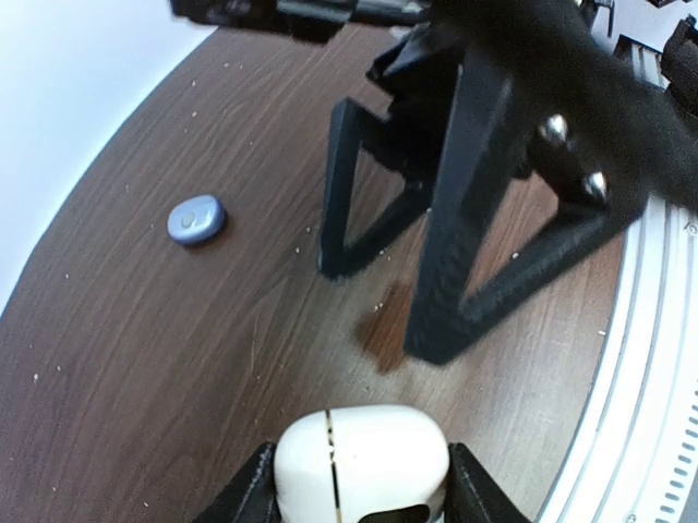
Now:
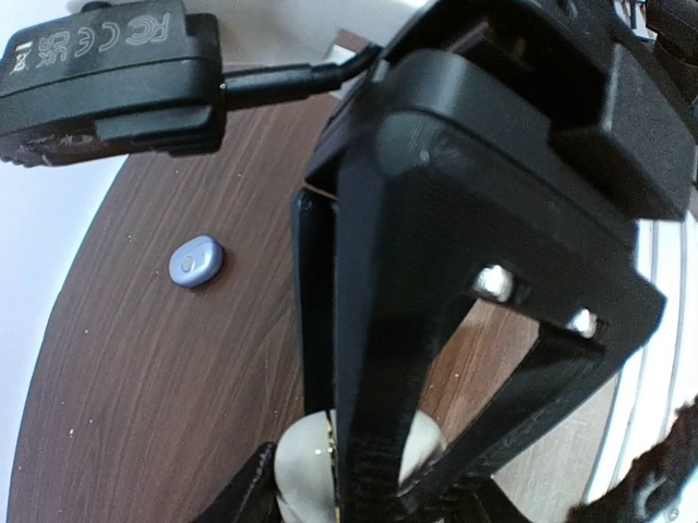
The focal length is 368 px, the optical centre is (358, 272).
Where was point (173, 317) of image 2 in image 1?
[163, 272]
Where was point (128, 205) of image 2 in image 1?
[129, 156]
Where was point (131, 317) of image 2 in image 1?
[118, 267]
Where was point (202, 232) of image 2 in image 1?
[206, 192]
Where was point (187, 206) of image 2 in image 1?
[192, 165]
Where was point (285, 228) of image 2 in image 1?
[291, 200]
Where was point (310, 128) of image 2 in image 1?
[328, 110]
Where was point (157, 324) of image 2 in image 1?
[145, 276]
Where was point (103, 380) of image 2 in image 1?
[78, 327]
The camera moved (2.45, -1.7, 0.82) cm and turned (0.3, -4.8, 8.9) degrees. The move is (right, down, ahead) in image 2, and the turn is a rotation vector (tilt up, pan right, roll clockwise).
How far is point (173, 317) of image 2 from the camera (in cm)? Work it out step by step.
Same point in image 1: (163, 272)
Lens distortion: too large to triangulate
Estimated depth ≈ 35.4 cm
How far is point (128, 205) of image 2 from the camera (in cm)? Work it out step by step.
Same point in image 1: (129, 156)
Lens distortion: too large to triangulate
Estimated depth ≈ 46.3 cm
